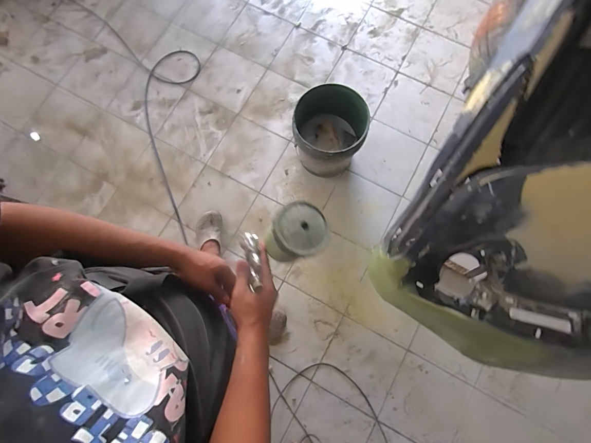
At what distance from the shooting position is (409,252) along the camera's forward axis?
0.57 m

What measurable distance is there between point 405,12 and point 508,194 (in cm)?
166.1

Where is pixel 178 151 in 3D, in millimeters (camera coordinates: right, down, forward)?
(-559, -335, 1465)

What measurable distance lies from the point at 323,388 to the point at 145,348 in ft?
3.79

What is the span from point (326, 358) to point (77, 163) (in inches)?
58.65

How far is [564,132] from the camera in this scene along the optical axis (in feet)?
1.42

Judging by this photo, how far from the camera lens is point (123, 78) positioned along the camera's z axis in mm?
1555

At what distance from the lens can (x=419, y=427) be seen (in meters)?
1.22

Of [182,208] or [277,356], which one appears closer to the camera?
[277,356]

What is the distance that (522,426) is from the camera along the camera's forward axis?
48.49 inches

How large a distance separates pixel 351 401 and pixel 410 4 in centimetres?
201.7

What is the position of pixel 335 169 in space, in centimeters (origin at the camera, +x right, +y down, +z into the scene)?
(17.8, -23.0, 136.6)

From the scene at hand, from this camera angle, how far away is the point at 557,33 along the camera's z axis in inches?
15.71

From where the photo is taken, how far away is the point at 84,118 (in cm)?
147.6

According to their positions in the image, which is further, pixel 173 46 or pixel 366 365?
pixel 173 46

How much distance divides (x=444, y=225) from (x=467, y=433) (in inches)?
46.68

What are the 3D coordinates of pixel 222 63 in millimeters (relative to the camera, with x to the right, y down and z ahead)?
(-367, -790, 1536)

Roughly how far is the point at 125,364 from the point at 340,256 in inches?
44.40

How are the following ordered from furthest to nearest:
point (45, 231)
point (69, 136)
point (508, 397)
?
point (69, 136)
point (508, 397)
point (45, 231)

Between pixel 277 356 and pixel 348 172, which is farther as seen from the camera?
pixel 348 172

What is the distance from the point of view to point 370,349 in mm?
1285

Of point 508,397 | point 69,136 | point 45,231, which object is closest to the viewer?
point 45,231

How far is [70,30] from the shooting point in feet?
5.23
